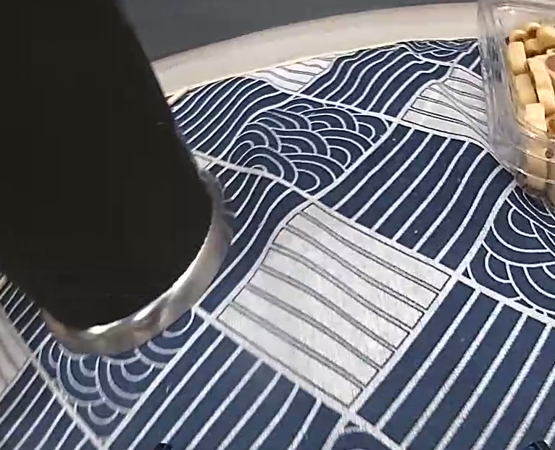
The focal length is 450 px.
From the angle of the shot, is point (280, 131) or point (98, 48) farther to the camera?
point (280, 131)

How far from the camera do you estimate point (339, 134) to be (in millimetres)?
241

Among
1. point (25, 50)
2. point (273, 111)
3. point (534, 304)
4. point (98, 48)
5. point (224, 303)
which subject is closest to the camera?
point (25, 50)

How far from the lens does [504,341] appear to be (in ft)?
0.48

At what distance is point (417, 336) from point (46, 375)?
0.18 meters

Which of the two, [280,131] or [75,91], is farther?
[280,131]

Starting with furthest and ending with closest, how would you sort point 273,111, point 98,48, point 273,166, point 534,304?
point 273,111 > point 273,166 > point 534,304 > point 98,48

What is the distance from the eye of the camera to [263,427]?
14.9 cm

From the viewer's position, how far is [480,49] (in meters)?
0.27

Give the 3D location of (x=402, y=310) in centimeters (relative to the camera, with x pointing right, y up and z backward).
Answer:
(4.8, -3.3, -16.5)

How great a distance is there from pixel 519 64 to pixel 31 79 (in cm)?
22.0

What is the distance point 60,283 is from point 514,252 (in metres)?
0.19

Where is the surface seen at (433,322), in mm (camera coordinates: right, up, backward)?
(59, -36, -159)

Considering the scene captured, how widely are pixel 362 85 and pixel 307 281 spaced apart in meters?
0.14

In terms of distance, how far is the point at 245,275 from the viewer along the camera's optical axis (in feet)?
0.64

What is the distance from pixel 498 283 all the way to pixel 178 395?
137 mm

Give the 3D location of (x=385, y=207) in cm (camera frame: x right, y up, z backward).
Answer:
(4.9, 0.9, -20.0)

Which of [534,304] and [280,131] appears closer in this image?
[534,304]

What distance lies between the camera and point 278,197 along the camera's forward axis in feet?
0.72

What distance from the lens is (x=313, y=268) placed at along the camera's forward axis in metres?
0.19

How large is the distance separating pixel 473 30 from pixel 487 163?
0.539 feet

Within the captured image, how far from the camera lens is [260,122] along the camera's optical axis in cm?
26.5

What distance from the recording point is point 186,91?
1.046 ft
